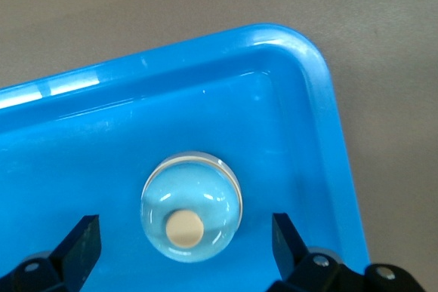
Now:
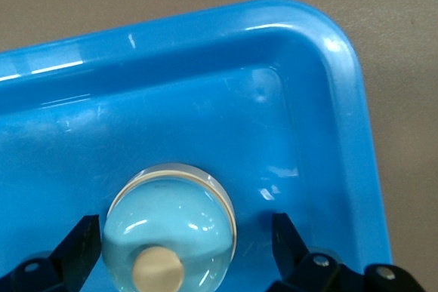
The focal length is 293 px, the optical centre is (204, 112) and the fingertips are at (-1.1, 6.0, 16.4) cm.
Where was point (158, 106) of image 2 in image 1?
[174, 108]
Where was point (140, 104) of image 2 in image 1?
[157, 108]
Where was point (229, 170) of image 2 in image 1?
[234, 155]
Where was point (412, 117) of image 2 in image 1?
[379, 107]
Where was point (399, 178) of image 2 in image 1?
[370, 157]
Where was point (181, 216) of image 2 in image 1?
[200, 189]
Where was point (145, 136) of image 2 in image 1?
[166, 131]
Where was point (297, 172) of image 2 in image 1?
[288, 155]
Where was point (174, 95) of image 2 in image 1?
[186, 99]
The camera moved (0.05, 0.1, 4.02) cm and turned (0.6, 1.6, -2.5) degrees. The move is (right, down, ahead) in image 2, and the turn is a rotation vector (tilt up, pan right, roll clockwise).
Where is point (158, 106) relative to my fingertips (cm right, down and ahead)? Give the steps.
In image 1: (174, 108)
Lens distortion: small
Without the rotation = (174, 108) rotated by (-0.6, -1.6, 2.5) degrees = (166, 110)
Shift in x = 166 - 158 = 8 px, too small to triangulate
Depth by eye: about 14.7 cm
Right of the camera = (x - centre x) * depth / focal length = (158 - 204) * 14.7 / 293 = -2.3 cm
Down from the camera = (y - centre y) * depth / focal length = (106 - 112) * 14.7 / 293 = -0.3 cm
From the fingertips = (right, down, depth) - fingertips = (-2.3, -0.3, 14.7) - (-1.1, 6.0, 16.4) = (-1.2, -6.3, -1.7) cm
Would the fingertips close on that exact spot? no
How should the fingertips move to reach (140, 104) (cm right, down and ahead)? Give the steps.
In image 1: (157, 108)
Lens distortion: small
Without the rotation = (157, 108) rotated by (-0.6, -1.6, 2.5) degrees = (149, 109)
Shift in x = 149 - 140 = 9 px, too small to triangulate
Depth by eye: about 14.7 cm
Right of the camera = (x - centre x) * depth / focal length = (140 - 204) * 14.7 / 293 = -3.2 cm
Down from the camera = (y - centre y) * depth / focal length = (104 - 112) * 14.7 / 293 = -0.4 cm
From the fingertips = (right, down, depth) - fingertips = (-3.2, -0.4, 14.7) - (-1.1, 6.0, 16.4) = (-2.1, -6.4, -1.7) cm
Would the fingertips close on that exact spot? no
